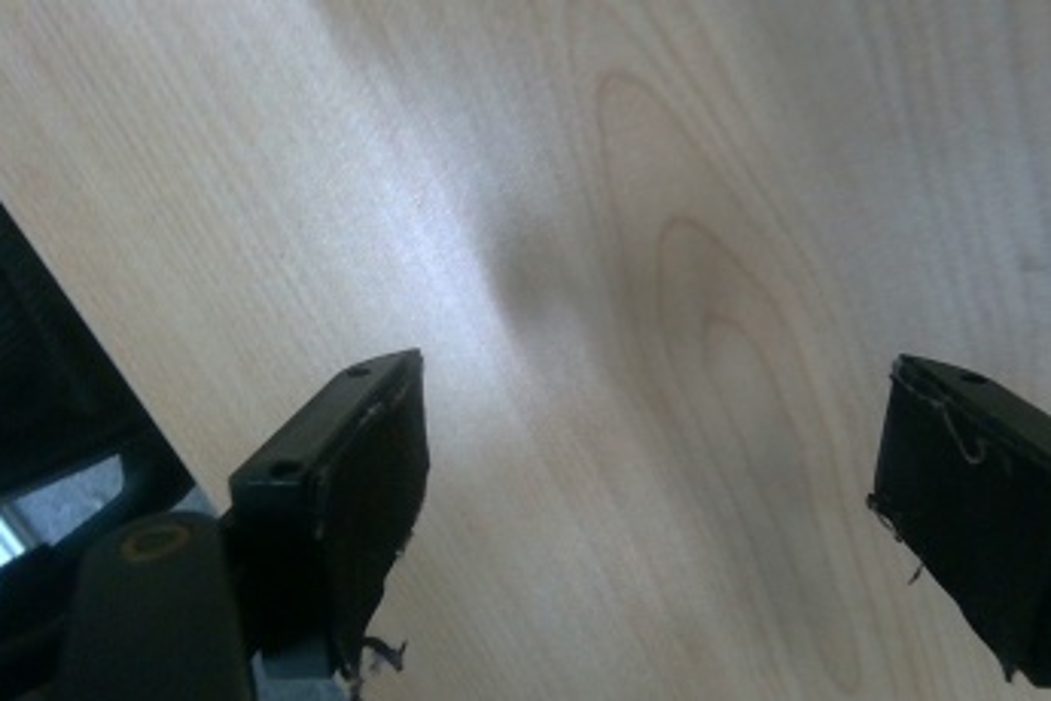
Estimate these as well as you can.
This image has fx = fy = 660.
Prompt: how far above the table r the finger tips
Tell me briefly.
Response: The tool tip's height over the table is 3 centimeters.

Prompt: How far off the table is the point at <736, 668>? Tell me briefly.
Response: Relative to the table, the height of the point at <736, 668> is 0 centimeters.

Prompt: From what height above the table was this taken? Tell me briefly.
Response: The lens's height over the table is 13 centimeters.

